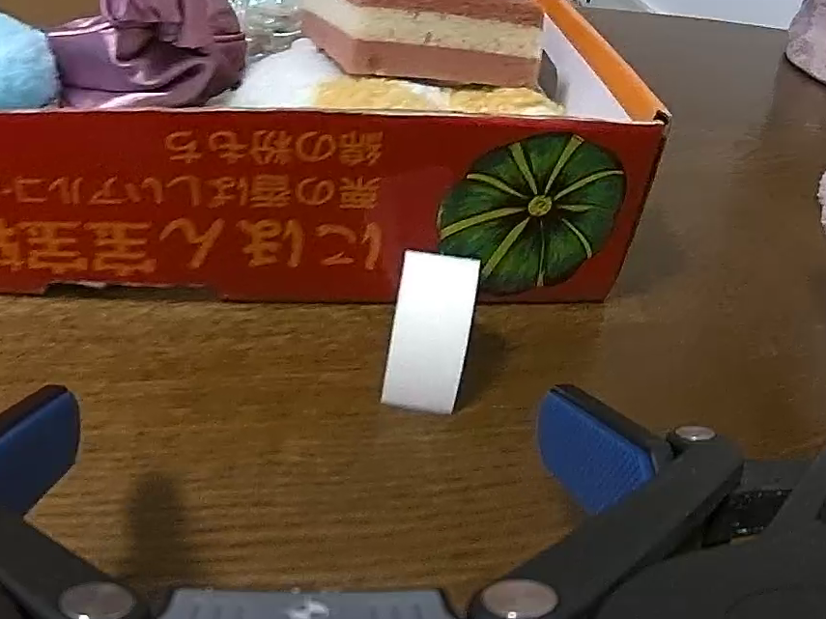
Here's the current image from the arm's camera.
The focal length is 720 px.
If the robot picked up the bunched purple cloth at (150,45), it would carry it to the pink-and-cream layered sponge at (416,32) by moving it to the right in the frame.
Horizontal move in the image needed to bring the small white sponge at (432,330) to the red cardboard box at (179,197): left.
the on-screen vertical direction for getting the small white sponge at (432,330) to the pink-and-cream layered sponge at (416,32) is up
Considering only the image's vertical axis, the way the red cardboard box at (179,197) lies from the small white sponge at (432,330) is up.
